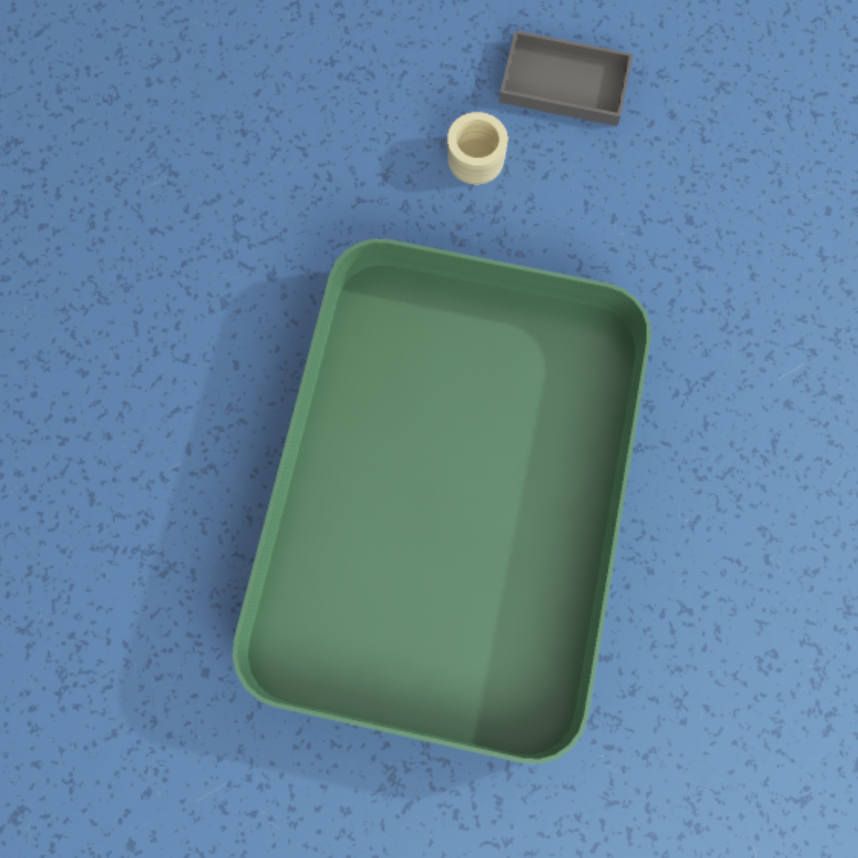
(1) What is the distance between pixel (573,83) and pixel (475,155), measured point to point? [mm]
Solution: 74 mm.
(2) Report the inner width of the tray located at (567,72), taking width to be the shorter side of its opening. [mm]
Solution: 38 mm.
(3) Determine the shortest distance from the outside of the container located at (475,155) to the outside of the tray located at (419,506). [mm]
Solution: 57 mm.
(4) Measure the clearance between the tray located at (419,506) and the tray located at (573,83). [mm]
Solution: 112 mm.
